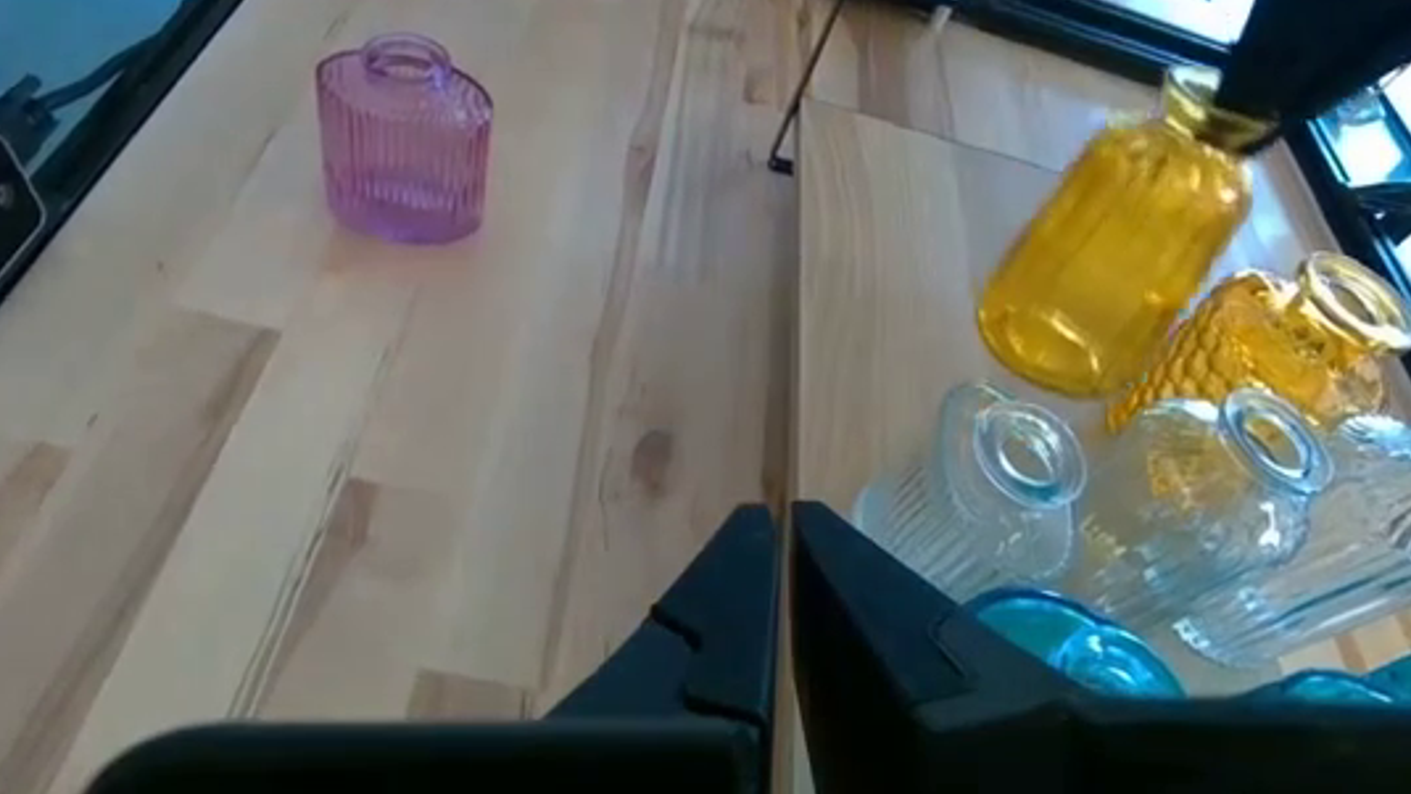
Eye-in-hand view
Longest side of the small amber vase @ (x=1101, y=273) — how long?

10.8 cm

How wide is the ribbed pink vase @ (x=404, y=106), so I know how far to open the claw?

6.7 cm

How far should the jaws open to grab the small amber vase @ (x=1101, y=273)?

5.7 cm

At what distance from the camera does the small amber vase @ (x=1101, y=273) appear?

29.6 cm

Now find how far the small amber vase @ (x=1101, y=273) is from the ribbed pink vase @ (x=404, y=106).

26.8 cm

